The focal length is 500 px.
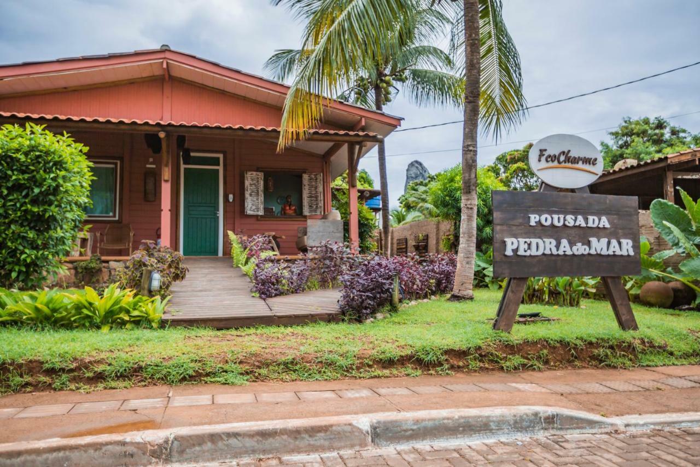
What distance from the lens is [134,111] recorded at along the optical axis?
11.3m

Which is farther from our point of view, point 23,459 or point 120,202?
point 120,202

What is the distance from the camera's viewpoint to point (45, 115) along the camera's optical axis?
9.29m

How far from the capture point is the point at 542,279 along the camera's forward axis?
8.44 meters

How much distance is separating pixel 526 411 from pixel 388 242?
12199mm

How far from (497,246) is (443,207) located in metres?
8.01

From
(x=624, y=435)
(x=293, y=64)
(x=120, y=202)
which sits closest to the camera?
(x=624, y=435)

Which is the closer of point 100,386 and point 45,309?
point 100,386

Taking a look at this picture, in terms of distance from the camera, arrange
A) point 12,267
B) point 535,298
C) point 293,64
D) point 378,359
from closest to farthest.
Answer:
point 378,359, point 12,267, point 535,298, point 293,64

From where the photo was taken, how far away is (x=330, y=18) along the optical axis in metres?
8.21

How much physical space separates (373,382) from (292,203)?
8.78 m

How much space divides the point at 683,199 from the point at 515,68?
3.86 meters

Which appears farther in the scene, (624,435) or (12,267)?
(12,267)

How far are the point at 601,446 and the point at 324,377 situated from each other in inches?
88.8

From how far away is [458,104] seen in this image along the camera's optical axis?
49.4 ft

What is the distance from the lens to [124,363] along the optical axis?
4285mm

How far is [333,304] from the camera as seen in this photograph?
707cm

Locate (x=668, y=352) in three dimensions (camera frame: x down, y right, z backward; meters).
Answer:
(1.35, 3.60, -5.63)

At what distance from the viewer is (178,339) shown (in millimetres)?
5160

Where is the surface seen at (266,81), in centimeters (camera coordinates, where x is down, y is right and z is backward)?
(-346, -192, -1138)

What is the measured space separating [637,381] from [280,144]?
701cm

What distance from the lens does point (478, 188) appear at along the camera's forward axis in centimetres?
1321

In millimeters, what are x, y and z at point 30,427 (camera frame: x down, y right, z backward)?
(1228, -2023, -3150)
